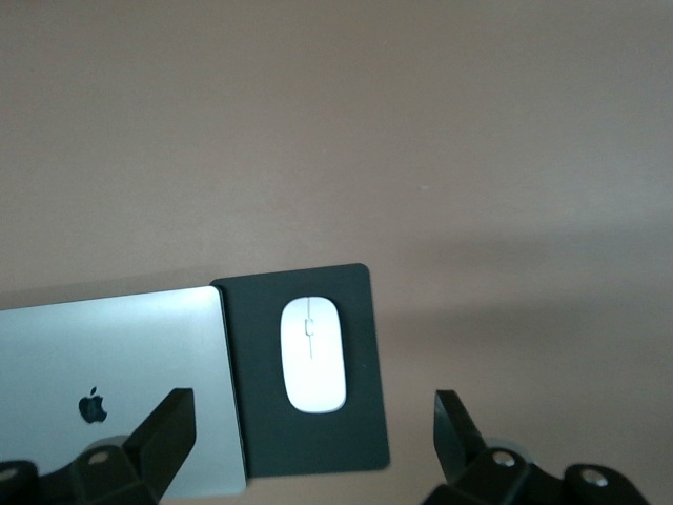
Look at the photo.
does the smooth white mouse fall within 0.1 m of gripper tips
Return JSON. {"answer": false}
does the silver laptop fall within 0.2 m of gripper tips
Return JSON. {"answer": false}
